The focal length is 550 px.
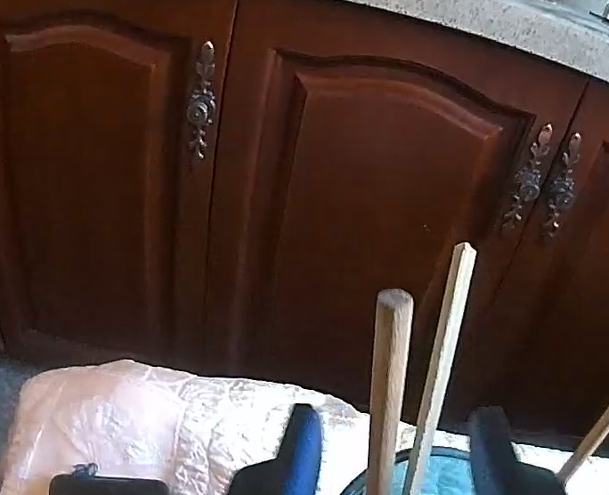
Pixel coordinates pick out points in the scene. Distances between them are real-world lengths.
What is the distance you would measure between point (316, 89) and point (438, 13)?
0.532ft

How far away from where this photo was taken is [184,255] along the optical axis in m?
0.757

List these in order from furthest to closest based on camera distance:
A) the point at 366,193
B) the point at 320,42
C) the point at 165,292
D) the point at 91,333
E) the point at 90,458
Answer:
1. the point at 91,333
2. the point at 165,292
3. the point at 366,193
4. the point at 320,42
5. the point at 90,458

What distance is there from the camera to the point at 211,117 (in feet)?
2.099

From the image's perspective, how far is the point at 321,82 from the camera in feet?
1.979

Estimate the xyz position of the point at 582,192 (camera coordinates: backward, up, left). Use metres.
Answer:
(-0.625, 0.075, -0.346)

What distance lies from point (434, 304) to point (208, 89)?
42.0 cm

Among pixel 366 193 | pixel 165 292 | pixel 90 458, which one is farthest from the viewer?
pixel 165 292

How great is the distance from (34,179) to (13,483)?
524 millimetres

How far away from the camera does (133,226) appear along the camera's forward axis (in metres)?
0.743

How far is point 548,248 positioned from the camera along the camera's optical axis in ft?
2.208

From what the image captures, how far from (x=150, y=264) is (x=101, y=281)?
0.327ft

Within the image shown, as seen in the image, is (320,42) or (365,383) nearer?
(320,42)

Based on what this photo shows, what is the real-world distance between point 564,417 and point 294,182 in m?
0.614

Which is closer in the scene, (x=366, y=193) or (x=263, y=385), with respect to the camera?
(x=263, y=385)

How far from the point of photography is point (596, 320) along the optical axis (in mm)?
723

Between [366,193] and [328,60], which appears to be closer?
[328,60]

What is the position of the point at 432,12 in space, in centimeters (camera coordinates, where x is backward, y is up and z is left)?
(-52.4, 24.6, -12.4)

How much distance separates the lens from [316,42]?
1.886 ft

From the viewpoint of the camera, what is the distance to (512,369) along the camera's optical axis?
79.4 cm

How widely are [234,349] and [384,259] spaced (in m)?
0.287

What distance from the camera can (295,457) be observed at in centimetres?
10.5

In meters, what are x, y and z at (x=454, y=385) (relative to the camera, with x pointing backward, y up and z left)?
(-0.829, -0.220, -0.236)
